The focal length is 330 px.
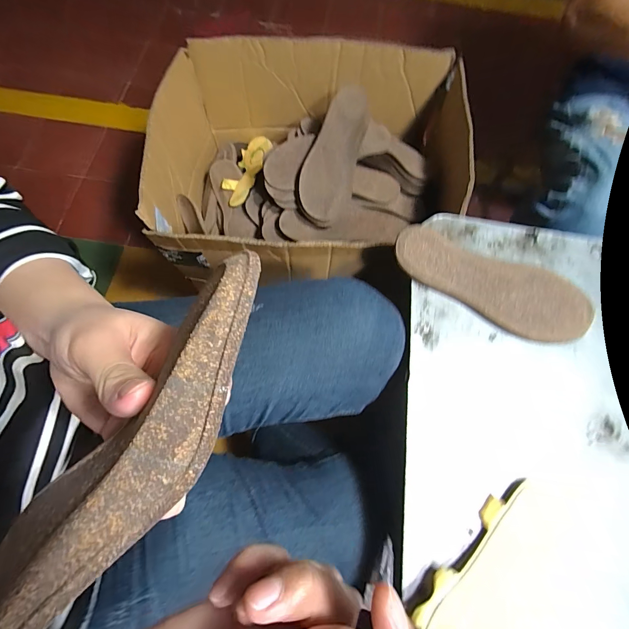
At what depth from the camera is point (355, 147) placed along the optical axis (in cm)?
60.5

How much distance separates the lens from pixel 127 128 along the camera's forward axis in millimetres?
1086

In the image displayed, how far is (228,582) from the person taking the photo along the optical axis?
137mm

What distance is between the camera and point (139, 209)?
476 millimetres

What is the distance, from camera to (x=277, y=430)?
58.0 cm

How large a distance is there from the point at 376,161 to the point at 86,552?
686 millimetres

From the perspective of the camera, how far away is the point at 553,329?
14.94 inches

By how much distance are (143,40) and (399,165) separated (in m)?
1.413

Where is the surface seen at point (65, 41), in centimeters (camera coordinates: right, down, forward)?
(-99.5, -108.9, 132.9)

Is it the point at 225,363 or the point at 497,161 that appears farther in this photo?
the point at 497,161

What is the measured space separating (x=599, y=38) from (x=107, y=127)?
1274 millimetres

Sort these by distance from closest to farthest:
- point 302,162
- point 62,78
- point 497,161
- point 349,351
point 349,351 → point 302,162 → point 497,161 → point 62,78

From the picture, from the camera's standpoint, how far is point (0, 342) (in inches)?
8.51

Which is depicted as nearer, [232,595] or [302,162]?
[232,595]

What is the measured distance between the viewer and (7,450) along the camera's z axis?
22.1cm

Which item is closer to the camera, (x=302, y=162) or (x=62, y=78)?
(x=302, y=162)

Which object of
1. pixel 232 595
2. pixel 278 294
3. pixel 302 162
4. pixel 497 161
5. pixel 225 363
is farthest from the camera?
pixel 497 161

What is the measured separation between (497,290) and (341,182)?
1.147ft

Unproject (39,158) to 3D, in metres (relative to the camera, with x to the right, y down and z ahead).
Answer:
(-0.857, -0.486, 1.039)

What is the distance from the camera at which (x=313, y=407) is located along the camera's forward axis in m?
0.322

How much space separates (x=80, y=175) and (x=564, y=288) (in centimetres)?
125.6

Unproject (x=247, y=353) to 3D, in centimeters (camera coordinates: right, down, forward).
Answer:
(-6.0, 3.5, 29.9)

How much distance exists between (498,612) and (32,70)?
6.798ft
